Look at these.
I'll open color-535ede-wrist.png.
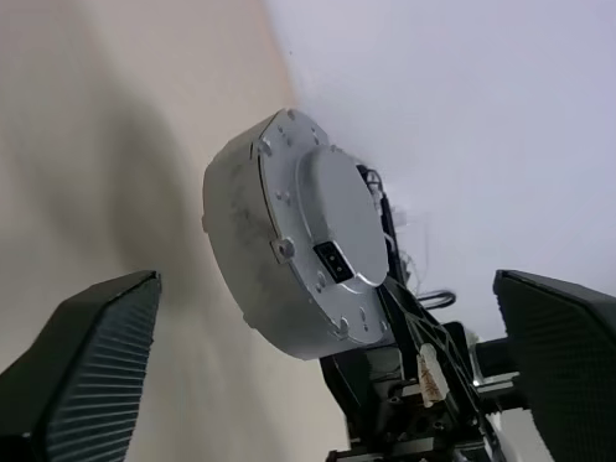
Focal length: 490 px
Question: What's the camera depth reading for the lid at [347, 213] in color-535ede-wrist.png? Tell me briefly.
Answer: I'd say 0.159 meters.

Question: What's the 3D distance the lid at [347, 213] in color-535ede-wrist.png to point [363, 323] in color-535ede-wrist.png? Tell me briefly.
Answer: Around 0.035 meters, point to point.

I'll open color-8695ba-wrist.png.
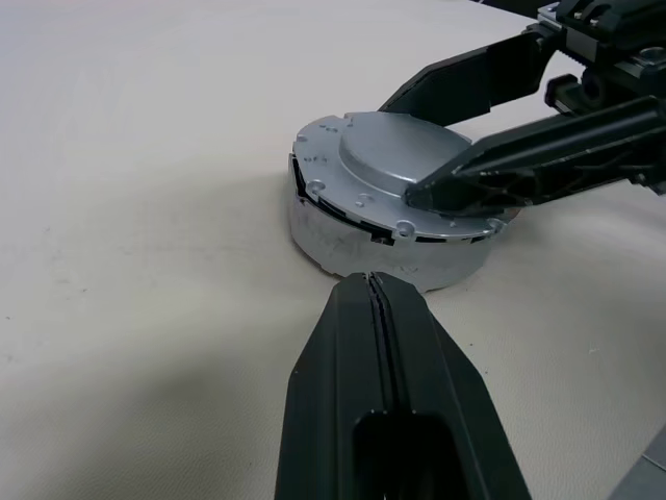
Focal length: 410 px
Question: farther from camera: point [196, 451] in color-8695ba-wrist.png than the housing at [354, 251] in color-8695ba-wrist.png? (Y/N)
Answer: N.

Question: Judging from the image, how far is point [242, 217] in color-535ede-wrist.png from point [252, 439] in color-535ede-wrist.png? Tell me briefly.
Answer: Around 0.184 meters, point to point.

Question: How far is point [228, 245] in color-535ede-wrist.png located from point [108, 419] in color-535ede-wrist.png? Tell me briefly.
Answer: It's about 0.071 meters.

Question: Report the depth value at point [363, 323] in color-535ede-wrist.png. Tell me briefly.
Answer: The camera is 0.151 meters from point [363, 323] in color-535ede-wrist.png.

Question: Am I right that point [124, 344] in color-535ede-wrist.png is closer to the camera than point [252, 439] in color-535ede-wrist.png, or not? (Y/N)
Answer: Y.

